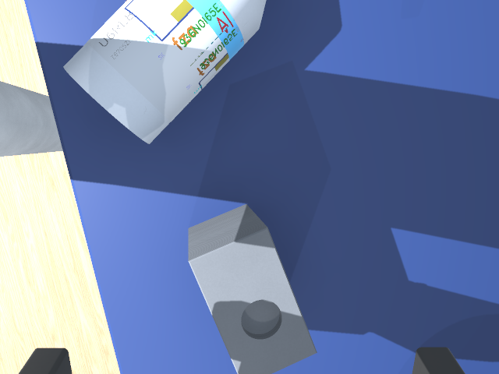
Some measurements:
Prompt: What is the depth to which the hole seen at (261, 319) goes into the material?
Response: 0.5 cm

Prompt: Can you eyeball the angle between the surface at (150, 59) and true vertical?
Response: 83 degrees

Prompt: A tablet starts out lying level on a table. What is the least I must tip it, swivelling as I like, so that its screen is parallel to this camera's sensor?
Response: 11 degrees

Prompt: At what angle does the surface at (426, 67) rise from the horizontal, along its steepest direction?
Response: 0 degrees

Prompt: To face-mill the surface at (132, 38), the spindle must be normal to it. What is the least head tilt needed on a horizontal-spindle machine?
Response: 73 degrees

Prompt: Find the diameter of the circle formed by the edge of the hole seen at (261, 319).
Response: 1.8 cm

